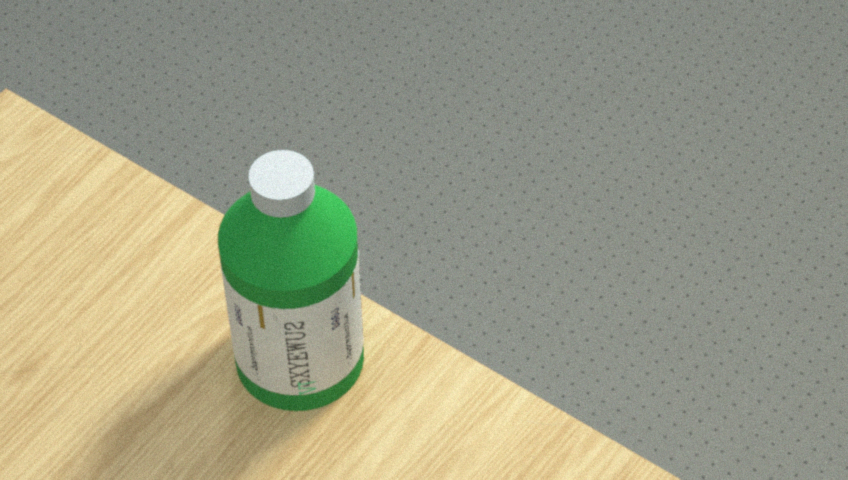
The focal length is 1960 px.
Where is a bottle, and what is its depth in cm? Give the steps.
Pixel: (292, 287)
Endpoints: (224, 285), (359, 275)
Apparent size = √((359 - 224)² + (285 - 275)²) = 135 px
Real size ≈ 6.6 cm
Distance from the camera = focal length · real size / apparent size = 1960 · 6.6 / 135 = 95.8 cm
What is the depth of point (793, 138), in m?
1.97
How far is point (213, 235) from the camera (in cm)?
107.7
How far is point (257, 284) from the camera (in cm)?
92.6
